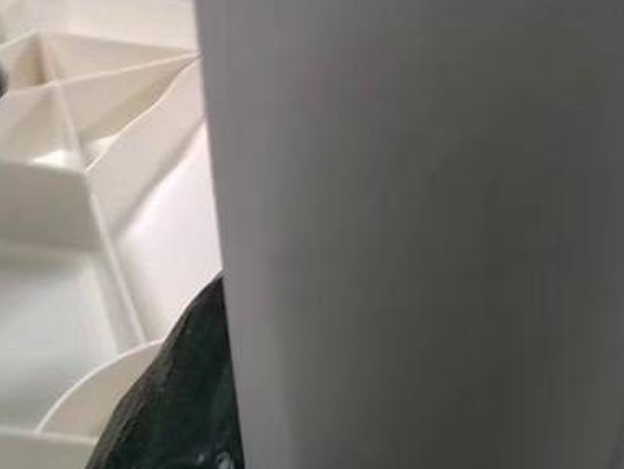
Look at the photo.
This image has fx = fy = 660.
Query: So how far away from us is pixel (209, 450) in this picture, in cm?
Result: 6.0 cm
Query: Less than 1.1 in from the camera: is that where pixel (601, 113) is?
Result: no
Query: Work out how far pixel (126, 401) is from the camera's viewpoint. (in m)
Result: 0.064 m
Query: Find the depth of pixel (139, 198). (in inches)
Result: 10.3 in
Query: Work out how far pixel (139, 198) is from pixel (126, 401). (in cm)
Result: 20.6 cm
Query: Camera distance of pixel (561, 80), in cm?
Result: 4.6 cm
